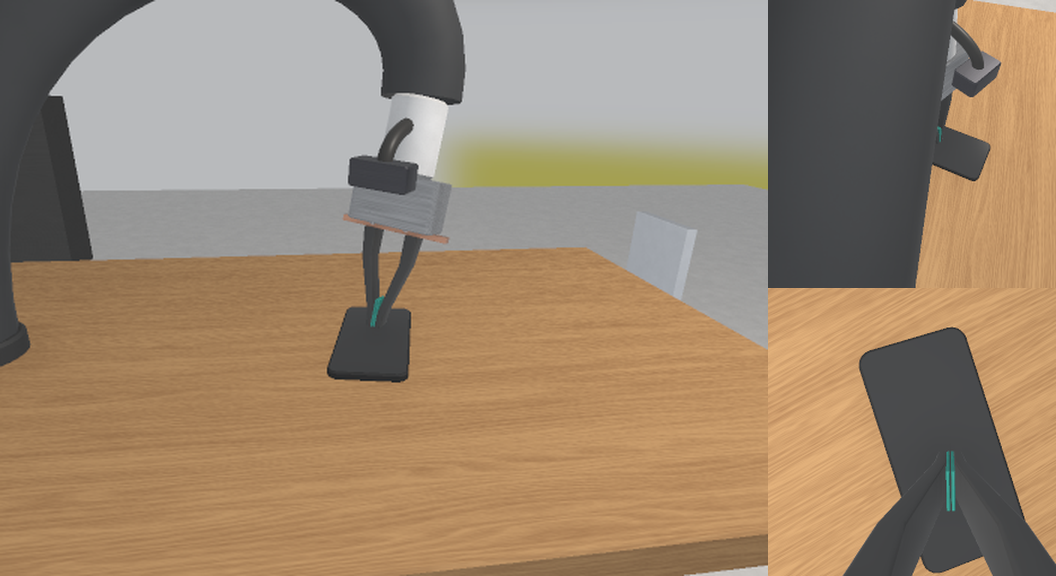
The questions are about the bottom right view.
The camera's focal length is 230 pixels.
(1) Depth to the phone at pixel (930, 419), please.
Solution: About 15.0 cm
(2) i need the depth for the spot at (1038, 422)
Solution: About 15.5 cm
(3) Tell me how far into the scene the spot at (788, 331) sits, measured from the camera.
Solution: About 15.8 cm
(4) Work out how far the spot at (768, 326) is from the camera's viewpoint.
Solution: About 15.9 cm
